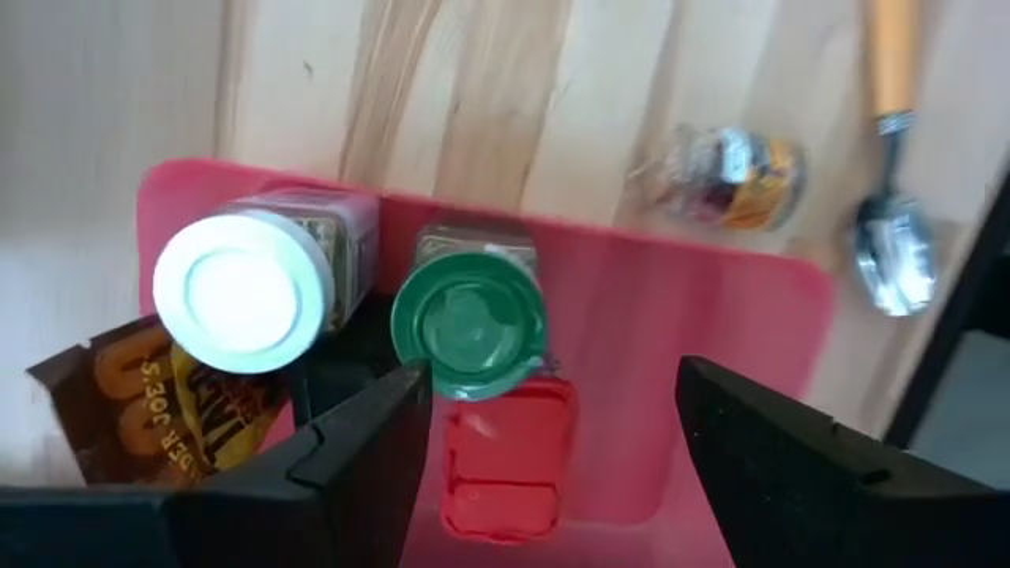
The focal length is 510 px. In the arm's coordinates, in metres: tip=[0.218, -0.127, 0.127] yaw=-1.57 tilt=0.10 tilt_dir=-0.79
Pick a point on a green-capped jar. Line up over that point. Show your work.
Green-capped jar: at (467, 322)
Where the gripper would land: (537, 321)
Gap right in the picture ~ -0.020 m
Gap up in the picture ~ 0.000 m
Picture right, in the arm's axes = (cos(yaw), sin(yaw)) = (cos(-1.57), sin(-1.57)) = (0.001, -1.000)
Picture up, in the arm's axes = (-sin(yaw), cos(yaw)) = (1.000, 0.001)
Move = gap right * picture right + gap up * picture up = -0.020 * (0.001, -1.000) + 0.000 * (1.000, 0.001) = (0.000, 0.020) m
New position = tip + move = (0.218, -0.127) + (0.000, 0.020) = (0.218, -0.107) m
Length of the move = sqrt(0.000**2 + 0.020**2) = 0.02000 m
Already lined up (within 0.02 m)? 0.02000 >= 0.02, so no
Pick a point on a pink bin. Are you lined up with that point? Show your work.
Pink bin: at (742, 341)
Where the gripper would land: (537, 321)
Gap right in the picture ~ 0.121 m
Gap up in the picture ~ -0.053 m
Picture right, in the arm's axes = (cos(yaw), sin(yaw)) = (cos(-1.57), sin(-1.57)) = (0.001, -1.000)
Picture up, in the arm's axes = (-sin(yaw), cos(yaw)) = (1.000, 0.001)
Move = gap right * picture right + gap up * picture up = 0.121 * (0.001, -1.000) + (-0.053) * (1.000, 0.001) = (-0.053, -0.121) m
New position = tip + move = (0.218, -0.127) + (-0.053, -0.121) = (0.165, -0.248) m
Length of the move = sqrt((-0.053)**2 + (-0.121)**2) = 0.132 m
Lined up (within 0.02 m)? 0.132 >= 0.02, so no
